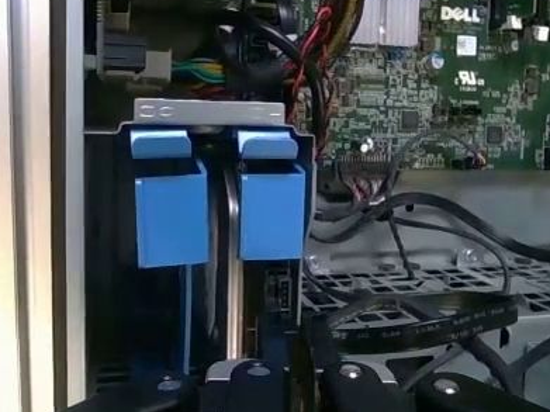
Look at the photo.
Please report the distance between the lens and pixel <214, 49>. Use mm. 260 millimeters
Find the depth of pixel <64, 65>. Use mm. 134 millimeters
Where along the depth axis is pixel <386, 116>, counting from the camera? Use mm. 320 millimeters
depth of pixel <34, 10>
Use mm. 285 millimeters
